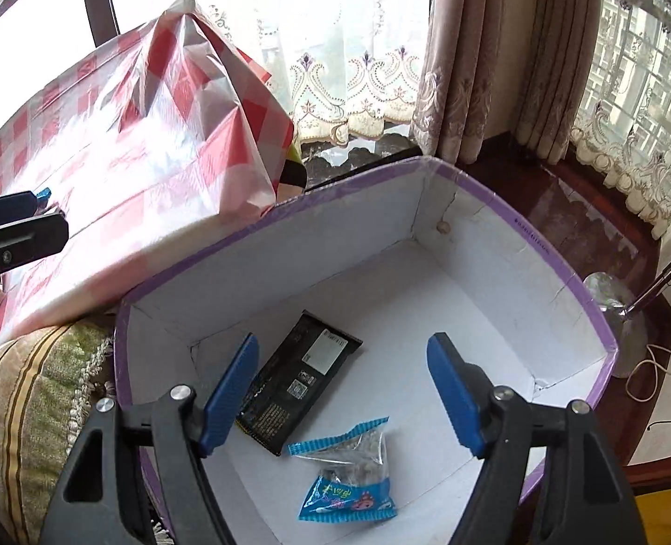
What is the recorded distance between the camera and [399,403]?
23.2 cm

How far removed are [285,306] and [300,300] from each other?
1.7 cm

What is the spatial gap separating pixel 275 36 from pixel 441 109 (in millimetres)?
595

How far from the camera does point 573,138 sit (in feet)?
3.184

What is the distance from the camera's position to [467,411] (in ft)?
0.229

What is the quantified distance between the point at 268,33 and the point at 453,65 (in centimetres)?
57.6

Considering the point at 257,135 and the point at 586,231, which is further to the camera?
the point at 586,231

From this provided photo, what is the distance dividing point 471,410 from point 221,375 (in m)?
0.077

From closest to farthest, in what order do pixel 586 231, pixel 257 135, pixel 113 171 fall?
pixel 113 171, pixel 257 135, pixel 586 231

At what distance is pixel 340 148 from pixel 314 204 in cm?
95.5

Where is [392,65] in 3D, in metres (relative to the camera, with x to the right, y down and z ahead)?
(0.200, -0.743, 0.820)

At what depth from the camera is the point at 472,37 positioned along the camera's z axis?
0.575 m

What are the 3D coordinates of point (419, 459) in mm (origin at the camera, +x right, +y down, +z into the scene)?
(71, 162, 202)

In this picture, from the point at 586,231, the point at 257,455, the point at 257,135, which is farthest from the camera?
the point at 586,231

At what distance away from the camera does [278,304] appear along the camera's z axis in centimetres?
29.6

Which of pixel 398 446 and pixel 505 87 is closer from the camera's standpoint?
pixel 398 446

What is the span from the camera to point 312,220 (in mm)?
238

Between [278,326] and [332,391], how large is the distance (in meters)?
0.086

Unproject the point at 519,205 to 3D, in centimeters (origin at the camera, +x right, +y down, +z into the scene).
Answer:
(83.9, -29.8, 109.0)

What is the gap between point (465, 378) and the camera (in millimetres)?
81

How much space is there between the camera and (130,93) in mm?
272

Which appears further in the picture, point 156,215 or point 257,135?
point 257,135

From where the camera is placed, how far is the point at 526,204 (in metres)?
1.099
